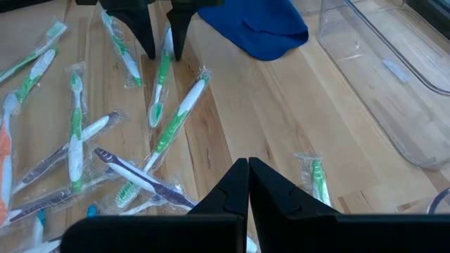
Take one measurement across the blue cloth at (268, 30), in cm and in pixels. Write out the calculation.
True size ≈ 13.3 cm
Edge pixels: (216, 30), (307, 30)
Apparent size = 307 - 216 = 91 px
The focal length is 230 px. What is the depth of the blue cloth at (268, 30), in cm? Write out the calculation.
Distance = focal length × true size / apparent size = 230 × 13.3 / 91 = 33.6 cm
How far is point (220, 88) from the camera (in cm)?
29.2
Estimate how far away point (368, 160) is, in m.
0.229
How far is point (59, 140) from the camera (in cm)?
27.4
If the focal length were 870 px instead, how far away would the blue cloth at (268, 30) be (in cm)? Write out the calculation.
Distance = focal length × true size / apparent size = 870 × 13.3 / 91 = 127.2 cm
